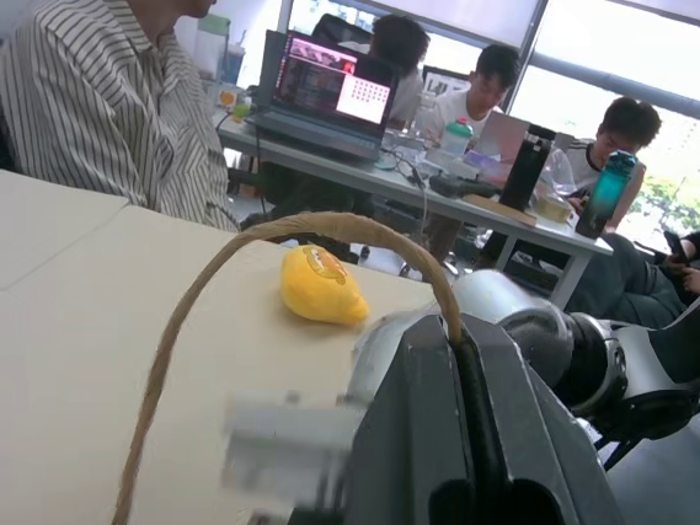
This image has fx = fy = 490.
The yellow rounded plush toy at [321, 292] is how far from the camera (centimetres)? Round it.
49 centimetres
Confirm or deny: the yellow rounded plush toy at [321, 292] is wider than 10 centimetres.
no
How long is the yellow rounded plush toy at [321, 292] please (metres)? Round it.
0.10 metres
